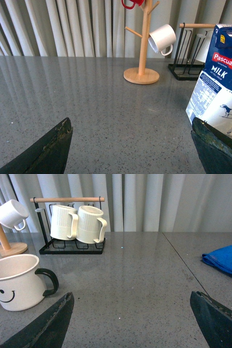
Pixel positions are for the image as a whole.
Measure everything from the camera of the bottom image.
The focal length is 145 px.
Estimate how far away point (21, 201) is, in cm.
64.2
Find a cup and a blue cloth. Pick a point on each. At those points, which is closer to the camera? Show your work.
Cup: pixel (18, 281), depth: about 25.6 cm
Blue cloth: pixel (220, 257), depth: about 40.1 cm
Compare the depths: 25.6 < 40.1
Answer: cup
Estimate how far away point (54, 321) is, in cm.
7.3
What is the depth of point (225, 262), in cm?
38.7
